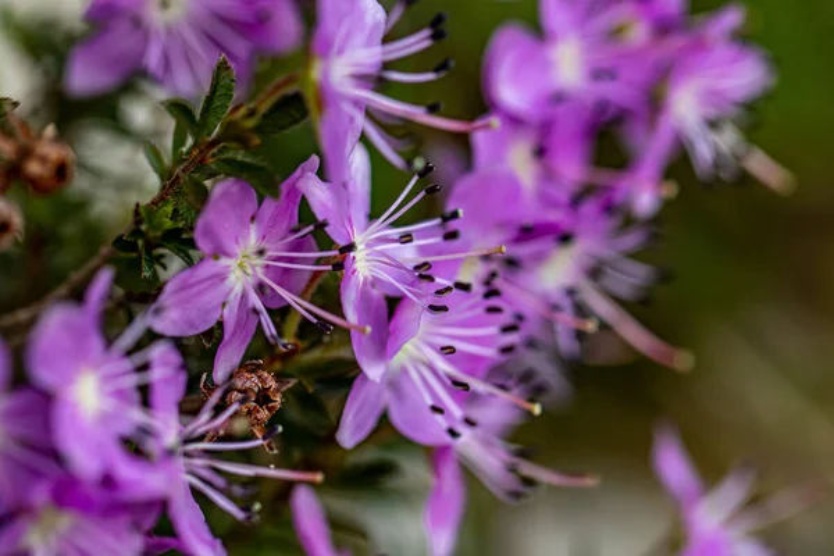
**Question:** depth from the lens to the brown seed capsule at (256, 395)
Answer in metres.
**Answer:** around 0.128 metres

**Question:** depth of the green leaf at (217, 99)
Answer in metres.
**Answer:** around 0.129 metres

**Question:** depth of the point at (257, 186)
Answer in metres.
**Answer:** around 0.125 metres

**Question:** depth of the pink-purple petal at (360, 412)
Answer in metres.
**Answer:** around 0.136 metres

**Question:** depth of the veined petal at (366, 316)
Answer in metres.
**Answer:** around 0.133 metres

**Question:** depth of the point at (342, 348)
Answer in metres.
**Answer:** around 0.137 metres

